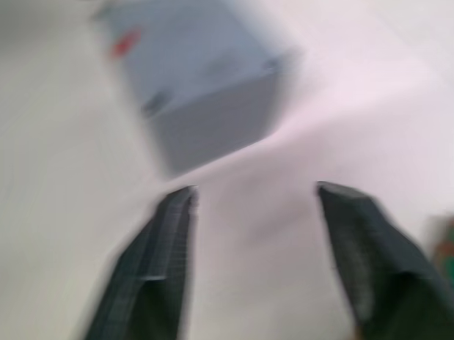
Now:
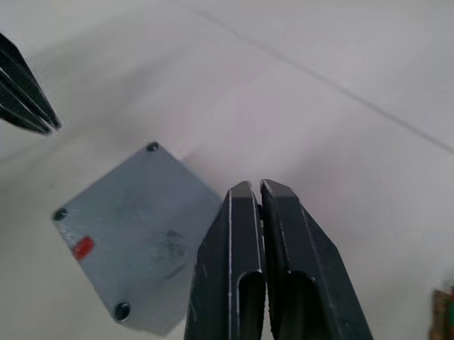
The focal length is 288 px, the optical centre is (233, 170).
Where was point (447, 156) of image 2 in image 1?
out of view
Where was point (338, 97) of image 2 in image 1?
[392, 33]
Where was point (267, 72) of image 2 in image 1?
out of view
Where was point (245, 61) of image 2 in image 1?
out of view
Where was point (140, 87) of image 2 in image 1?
out of view
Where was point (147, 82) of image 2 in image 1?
out of view
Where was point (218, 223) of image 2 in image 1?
on the gripper
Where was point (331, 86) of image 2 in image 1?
[388, 21]
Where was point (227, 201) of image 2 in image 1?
on the gripper
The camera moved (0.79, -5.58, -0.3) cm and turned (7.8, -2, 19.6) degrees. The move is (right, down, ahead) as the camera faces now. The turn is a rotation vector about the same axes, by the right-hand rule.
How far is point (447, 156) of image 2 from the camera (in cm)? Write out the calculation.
Same point in image 1: out of view, so can't triangulate
Depth ≈ 19.9 cm
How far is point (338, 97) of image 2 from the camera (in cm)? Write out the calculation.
Same point in image 1: (392, 33)
Lens distortion: small
With the camera's turn undone = (392, 33) rotated by (-7.8, 2, -19.6) degrees = (348, 32)
Disparity in y = 32 − 97 = -65 px
Pixels from centre = 32 − 170 = -138 px
Depth = (focal length × move down − pixels from centre × move ahead) ÷ disparity = (288 × (-5.58) − (-138) × (-0.3)) ÷ (-65) = (-1607.04 − 41.4) ÷ (-65) = -1648.44 ÷ (-65) = 25.4 cm
